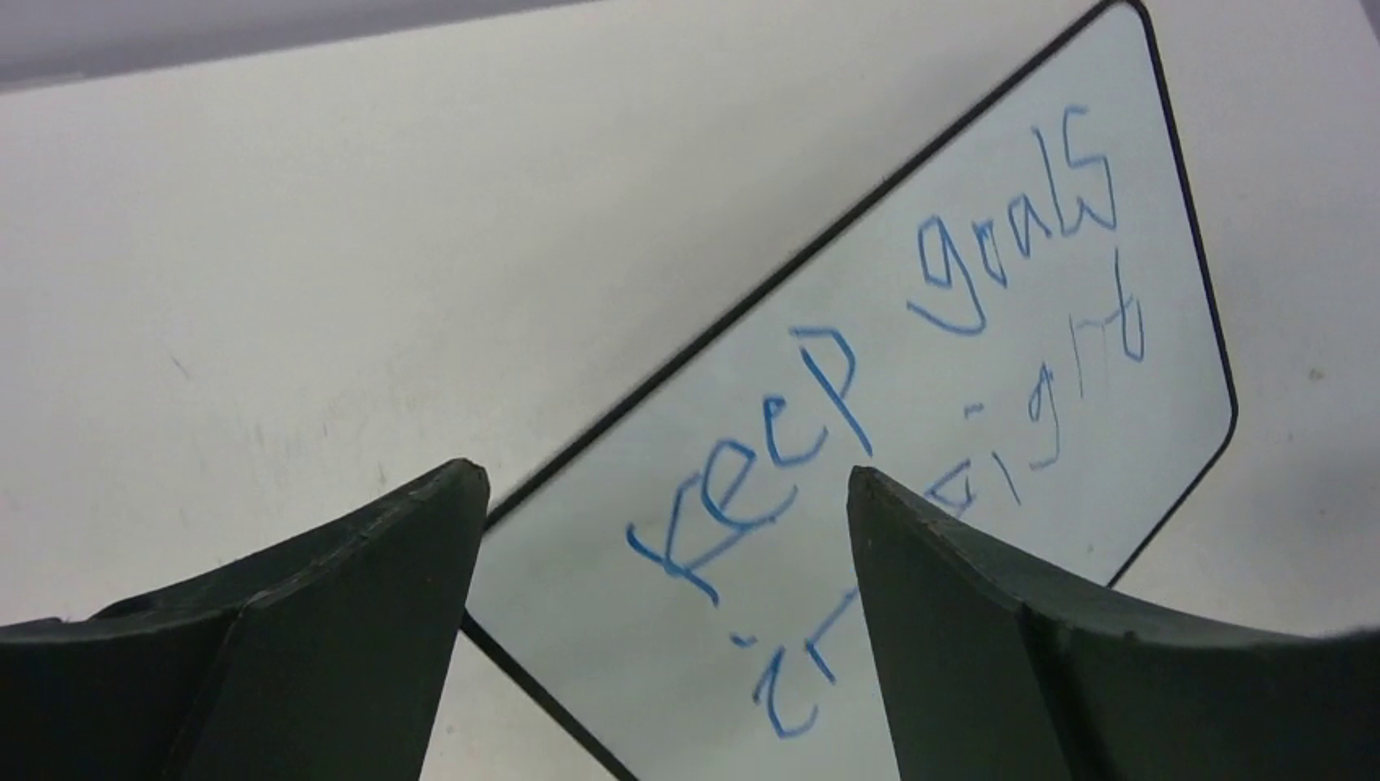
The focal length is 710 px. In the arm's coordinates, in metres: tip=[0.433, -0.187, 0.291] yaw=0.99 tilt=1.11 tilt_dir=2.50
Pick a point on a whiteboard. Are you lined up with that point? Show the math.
Whiteboard: at (975, 349)
Going straight down, the gripper lands at: (632, 511)
Offset right in the image ~ 0.159 m
Offset up in the image ~ 0.080 m
Image right, in the arm's axes = (cos(yaw), sin(yaw)) = (cos(0.99), sin(0.99)) = (0.549, 0.836)
Image up, in the arm's axes = (-sin(yaw), cos(yaw)) = (-0.836, 0.549)
Move = offset right * image right + offset up * image up = 0.159 * (0.549, 0.836) + 0.080 * (-0.836, 0.549) = (0.020, 0.177) m
Target = tip + move = (0.433, -0.187) + (0.020, 0.177) = (0.453, -0.010) m
Length of the move = sqrt(0.020**2 + 0.177**2) = 0.178 m
Lined up (within 0.02 m)? 0.178 >= 0.02, so no
